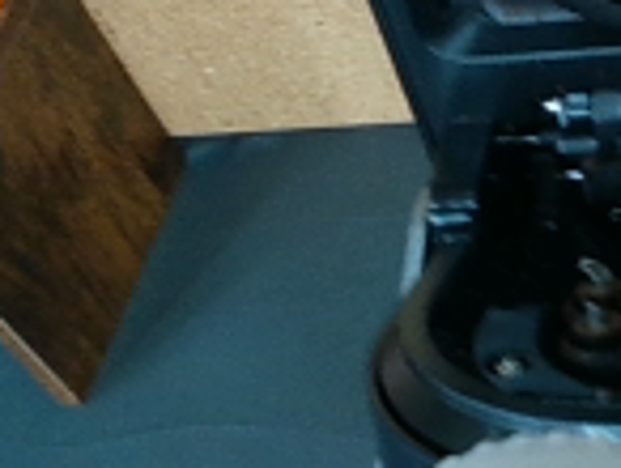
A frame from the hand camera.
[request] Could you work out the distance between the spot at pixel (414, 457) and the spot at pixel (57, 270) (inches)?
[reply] About 18.7 inches.
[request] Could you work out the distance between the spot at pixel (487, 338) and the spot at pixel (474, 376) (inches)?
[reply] About 0.8 inches.
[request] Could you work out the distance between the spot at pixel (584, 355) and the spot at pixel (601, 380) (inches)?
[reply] About 0.2 inches.
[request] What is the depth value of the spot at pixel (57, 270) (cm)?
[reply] About 66.7 centimetres.
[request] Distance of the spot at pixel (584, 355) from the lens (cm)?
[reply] About 22.1 centimetres.
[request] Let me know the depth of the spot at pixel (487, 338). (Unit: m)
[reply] About 0.240 metres.
